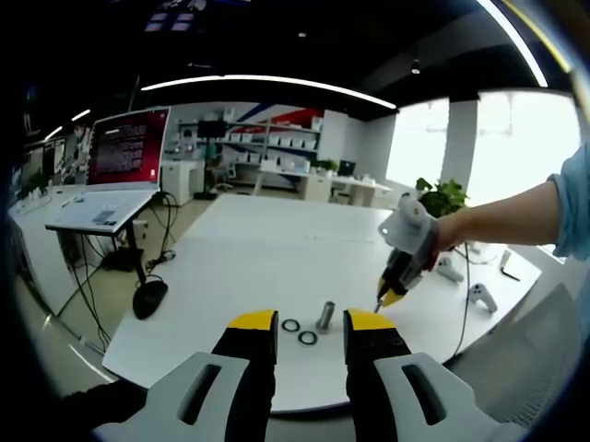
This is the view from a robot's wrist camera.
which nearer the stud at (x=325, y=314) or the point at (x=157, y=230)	the stud at (x=325, y=314)
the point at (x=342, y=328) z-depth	33.9cm
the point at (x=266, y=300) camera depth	38.5cm
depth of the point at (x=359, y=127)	550.6cm
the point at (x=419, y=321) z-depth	35.7cm
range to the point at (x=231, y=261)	49.6cm
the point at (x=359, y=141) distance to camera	563.4cm
